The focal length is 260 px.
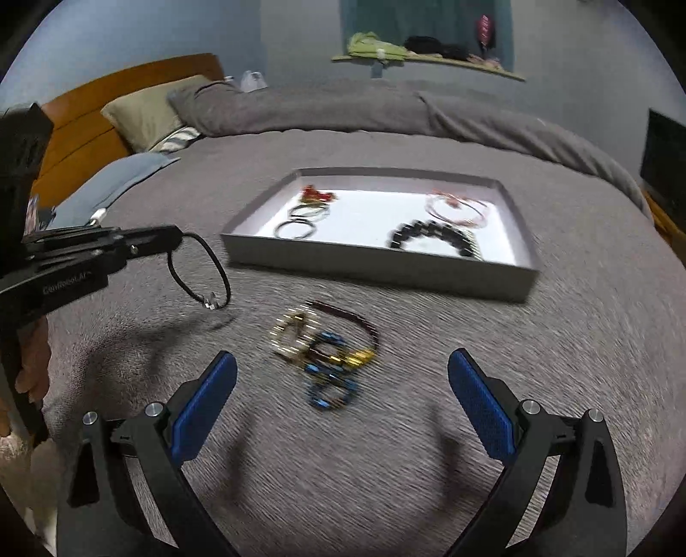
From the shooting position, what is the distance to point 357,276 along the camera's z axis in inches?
8.55

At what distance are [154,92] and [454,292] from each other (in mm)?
1462

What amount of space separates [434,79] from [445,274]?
88.06 inches

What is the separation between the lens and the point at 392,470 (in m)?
0.11

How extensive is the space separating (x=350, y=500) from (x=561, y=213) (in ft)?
1.46

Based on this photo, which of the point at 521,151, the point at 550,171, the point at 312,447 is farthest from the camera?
the point at 521,151

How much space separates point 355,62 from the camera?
1.63m

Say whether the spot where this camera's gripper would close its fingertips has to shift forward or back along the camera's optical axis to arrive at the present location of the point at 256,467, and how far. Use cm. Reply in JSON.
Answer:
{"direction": "back", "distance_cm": 1.8}

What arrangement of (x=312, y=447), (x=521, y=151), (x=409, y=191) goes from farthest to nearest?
(x=521, y=151) > (x=409, y=191) > (x=312, y=447)

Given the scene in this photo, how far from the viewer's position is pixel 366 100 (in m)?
0.66

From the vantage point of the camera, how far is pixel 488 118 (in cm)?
52.9

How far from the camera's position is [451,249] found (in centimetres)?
24.0

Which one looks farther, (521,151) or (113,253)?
(521,151)

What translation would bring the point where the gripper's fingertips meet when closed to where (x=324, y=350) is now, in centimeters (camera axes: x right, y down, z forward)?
(-1.1, 1.0, 4.3)

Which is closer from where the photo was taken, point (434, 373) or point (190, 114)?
point (434, 373)

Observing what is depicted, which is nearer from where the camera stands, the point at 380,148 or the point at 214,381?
the point at 214,381

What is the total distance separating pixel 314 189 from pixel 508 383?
322mm

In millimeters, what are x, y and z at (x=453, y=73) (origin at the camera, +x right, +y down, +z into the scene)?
(912, -1664, 1480)

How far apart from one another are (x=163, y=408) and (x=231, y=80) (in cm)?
221.4

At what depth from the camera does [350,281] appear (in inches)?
8.65

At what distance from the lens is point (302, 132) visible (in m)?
0.70

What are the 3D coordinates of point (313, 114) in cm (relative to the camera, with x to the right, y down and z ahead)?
(-8.3, -52.3, 70.8)

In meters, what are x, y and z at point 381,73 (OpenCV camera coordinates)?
(0.339, -1.699, 1.641)

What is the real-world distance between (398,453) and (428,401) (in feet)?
0.12

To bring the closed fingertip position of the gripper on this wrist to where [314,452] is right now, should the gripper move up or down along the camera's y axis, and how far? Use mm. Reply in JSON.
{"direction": "down", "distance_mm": 54}

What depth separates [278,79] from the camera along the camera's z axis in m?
1.84

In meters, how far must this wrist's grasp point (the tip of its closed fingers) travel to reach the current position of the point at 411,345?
0.06
